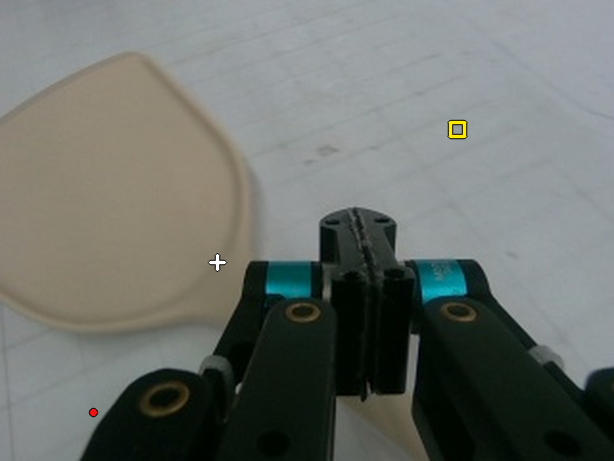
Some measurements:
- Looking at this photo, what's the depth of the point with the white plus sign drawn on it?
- approximately 153 millimetres
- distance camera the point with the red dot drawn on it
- approximately 128 millimetres
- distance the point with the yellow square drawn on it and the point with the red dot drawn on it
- approximately 174 millimetres
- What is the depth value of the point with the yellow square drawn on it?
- approximately 181 millimetres
